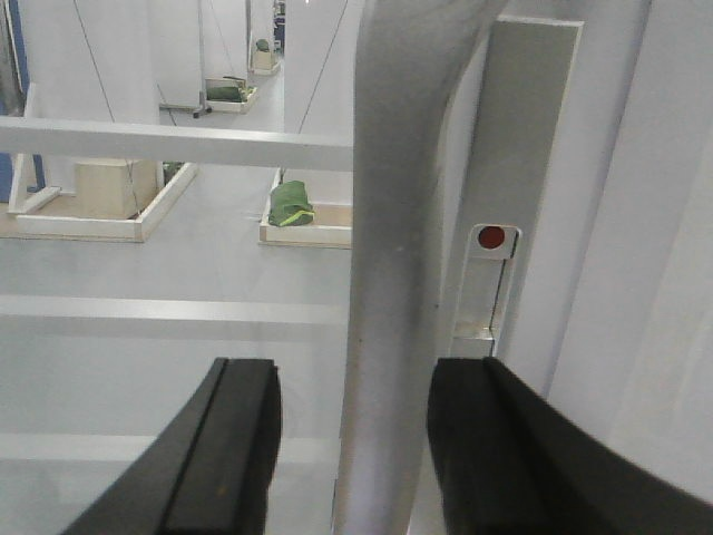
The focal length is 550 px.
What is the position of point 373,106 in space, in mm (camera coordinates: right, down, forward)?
(5, -33, 131)

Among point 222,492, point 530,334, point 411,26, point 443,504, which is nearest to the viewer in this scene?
point 222,492

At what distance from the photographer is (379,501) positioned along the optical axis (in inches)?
6.71

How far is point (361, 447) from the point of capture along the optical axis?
0.536ft

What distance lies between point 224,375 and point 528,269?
13.0cm

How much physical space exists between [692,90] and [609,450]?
139 millimetres

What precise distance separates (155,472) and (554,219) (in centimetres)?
15.5

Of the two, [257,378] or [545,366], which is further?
[545,366]

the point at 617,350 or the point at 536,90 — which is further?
the point at 617,350

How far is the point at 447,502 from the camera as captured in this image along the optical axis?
3.74 inches

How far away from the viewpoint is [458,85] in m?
0.131

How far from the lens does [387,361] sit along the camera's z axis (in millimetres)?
152

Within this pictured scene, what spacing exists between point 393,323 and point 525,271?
72 millimetres

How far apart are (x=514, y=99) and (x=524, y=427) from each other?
0.118m

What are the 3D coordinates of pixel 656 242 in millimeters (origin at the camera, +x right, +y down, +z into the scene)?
(107, -1, 195)

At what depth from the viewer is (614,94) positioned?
176 millimetres

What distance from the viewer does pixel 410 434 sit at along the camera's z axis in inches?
6.46

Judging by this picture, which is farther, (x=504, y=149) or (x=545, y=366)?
(x=545, y=366)

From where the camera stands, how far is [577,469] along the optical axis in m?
0.076

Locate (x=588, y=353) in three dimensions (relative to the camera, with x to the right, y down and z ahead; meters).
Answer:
(0.091, 0.042, 0.212)

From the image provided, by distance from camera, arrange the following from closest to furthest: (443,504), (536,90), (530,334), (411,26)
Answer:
1. (443,504)
2. (411,26)
3. (536,90)
4. (530,334)

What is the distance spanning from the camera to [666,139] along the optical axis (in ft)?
0.594
